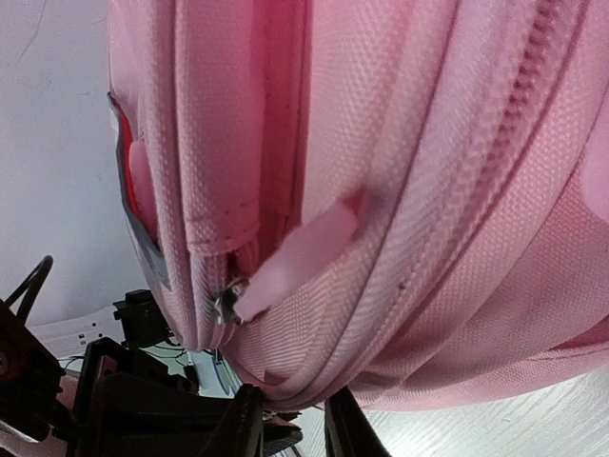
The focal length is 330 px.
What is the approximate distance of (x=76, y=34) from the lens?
362mm

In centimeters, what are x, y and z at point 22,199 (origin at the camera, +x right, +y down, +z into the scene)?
(-49.6, -5.4, 44.5)

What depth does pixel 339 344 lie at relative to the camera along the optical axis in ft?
0.218

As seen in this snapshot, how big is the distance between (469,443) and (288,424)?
0.091 m

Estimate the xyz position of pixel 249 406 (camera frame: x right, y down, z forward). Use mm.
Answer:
(-12, 45, 75)

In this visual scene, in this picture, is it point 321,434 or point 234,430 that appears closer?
point 234,430

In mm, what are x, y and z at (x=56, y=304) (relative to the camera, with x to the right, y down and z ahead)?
(-547, 170, 593)

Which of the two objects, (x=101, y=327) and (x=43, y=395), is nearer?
(x=43, y=395)

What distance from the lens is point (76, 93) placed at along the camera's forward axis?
16.28 inches

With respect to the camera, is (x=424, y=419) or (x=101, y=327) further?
(x=101, y=327)

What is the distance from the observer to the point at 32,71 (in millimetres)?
353

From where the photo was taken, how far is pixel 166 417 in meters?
0.107

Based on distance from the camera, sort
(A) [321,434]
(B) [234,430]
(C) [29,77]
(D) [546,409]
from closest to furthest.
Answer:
(B) [234,430]
(D) [546,409]
(A) [321,434]
(C) [29,77]

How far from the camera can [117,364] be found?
14.9 centimetres

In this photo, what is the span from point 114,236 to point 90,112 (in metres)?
0.253

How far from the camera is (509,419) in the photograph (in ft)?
0.334

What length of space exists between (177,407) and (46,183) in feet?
1.809

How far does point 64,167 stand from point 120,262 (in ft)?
0.792

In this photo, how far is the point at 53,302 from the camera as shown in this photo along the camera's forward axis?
23.05 inches

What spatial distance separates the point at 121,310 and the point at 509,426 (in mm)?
486

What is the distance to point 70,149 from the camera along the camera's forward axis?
45.5cm

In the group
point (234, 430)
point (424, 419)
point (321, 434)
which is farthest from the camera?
point (321, 434)
